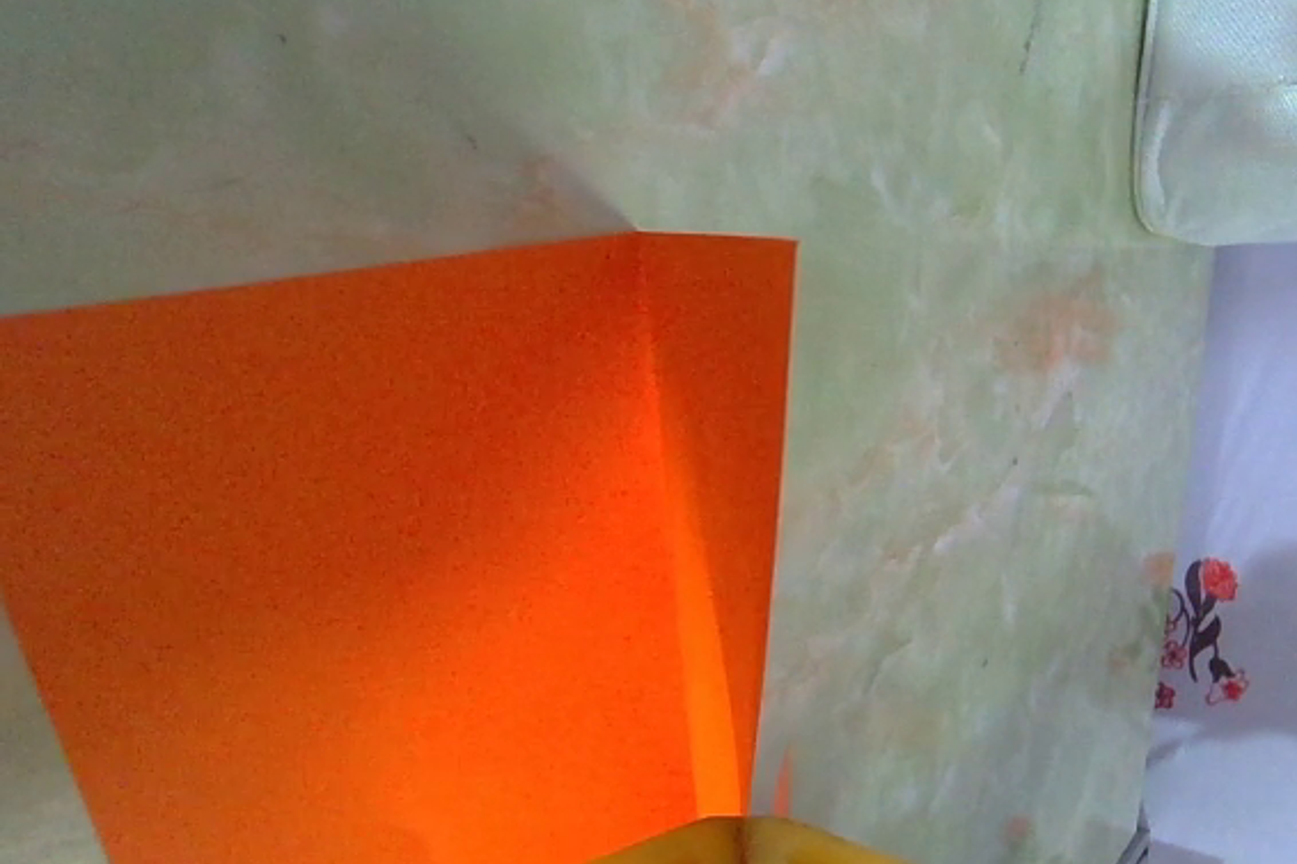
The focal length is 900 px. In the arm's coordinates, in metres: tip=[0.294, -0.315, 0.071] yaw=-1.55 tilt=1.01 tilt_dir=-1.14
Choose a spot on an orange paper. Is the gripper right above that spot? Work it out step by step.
Orange paper: at (390, 558)
Going straight down, the gripper lands at: (419, 694)
Error right in the picture ≈ -0.004 m
Error up in the picture ≈ 0.021 m
Picture right, in the arm's axes = (cos(yaw), sin(yaw)) = (cos(-1.55), sin(-1.55)) = (0.021, -1.000)
Picture up, in the arm's axes = (-sin(yaw), cos(yaw)) = (1.000, 0.021)
Move = error right × picture right + error up × picture up = -0.004 × (0.021, -1.000) + 0.021 × (1.000, 0.021) = (0.021, 0.004) m
Goal = tip + move = (0.294, -0.315) + (0.021, 0.004) = (0.315, -0.311) m
Distance to move = √(0.021² + 0.004²) = 0.021 m
Lined up (within 0.02 m)? 0.021 ≥ 0.02, so no
